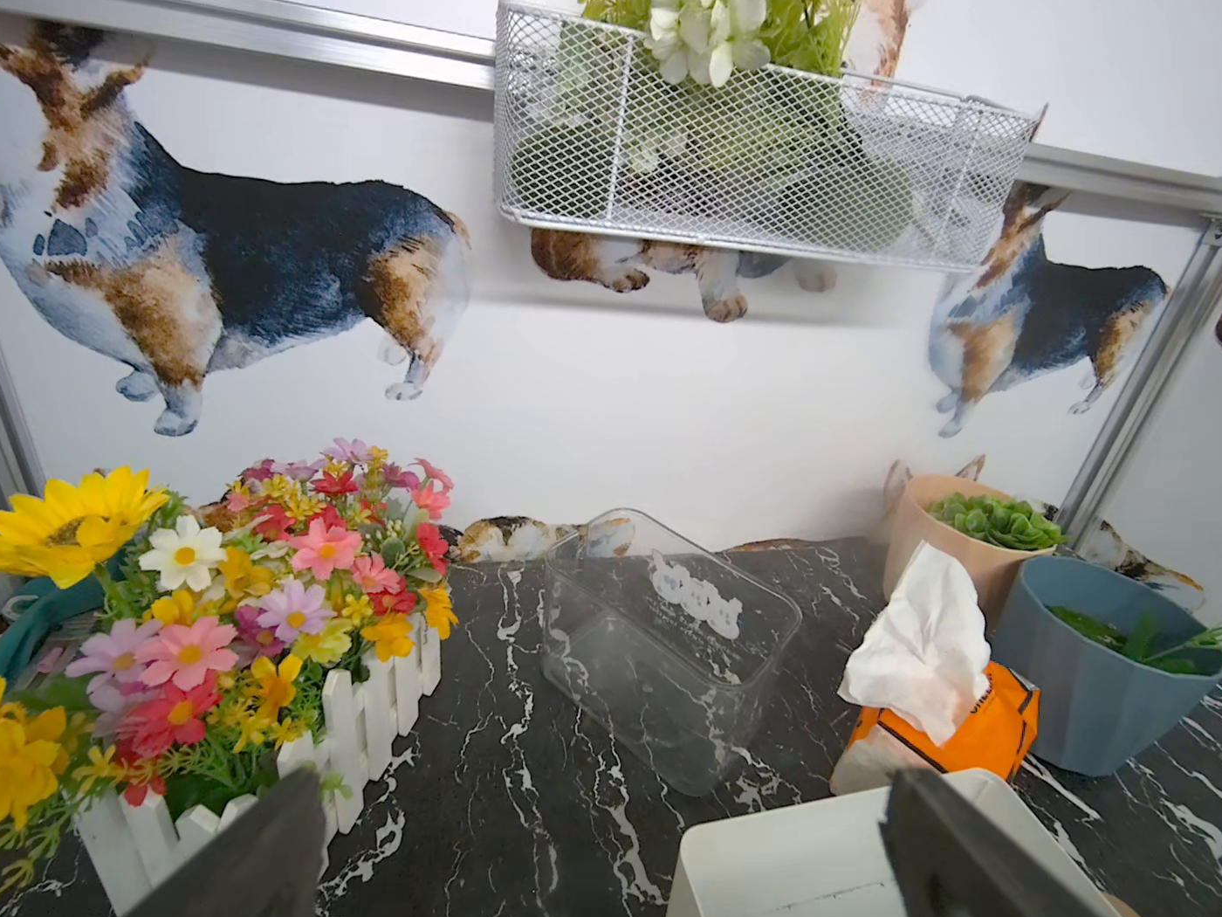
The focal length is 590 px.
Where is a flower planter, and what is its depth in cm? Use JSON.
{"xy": [1113, 701], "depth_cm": 42.6}
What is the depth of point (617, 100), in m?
0.365
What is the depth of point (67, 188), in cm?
41.8
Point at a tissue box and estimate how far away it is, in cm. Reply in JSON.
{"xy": [991, 745], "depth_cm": 38.9}
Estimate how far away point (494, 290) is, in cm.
52.7
